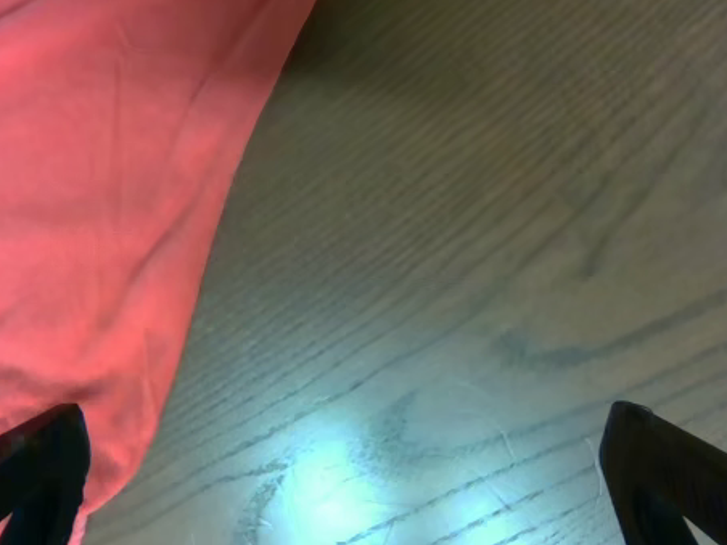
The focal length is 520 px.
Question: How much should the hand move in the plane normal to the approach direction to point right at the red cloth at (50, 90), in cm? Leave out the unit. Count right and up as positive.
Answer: [-13.8, 4.0]

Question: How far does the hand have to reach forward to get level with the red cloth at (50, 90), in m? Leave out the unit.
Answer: 0.181

